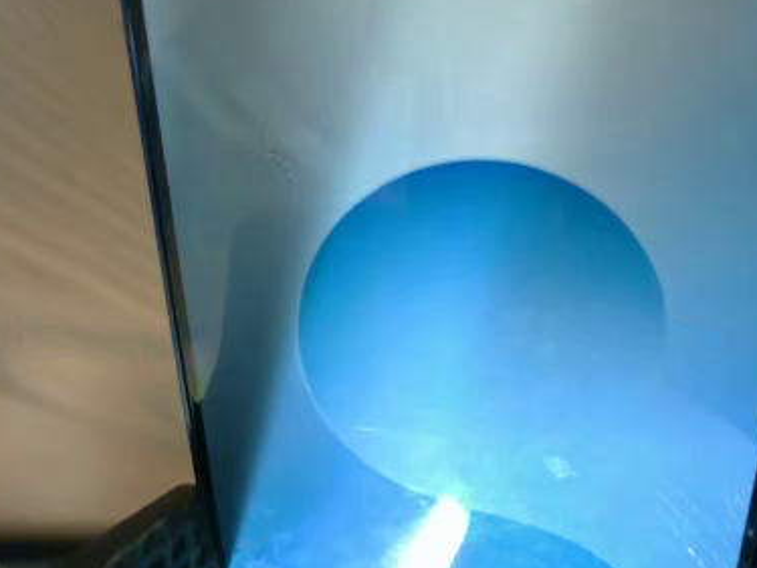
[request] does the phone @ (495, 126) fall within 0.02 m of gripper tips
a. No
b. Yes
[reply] a
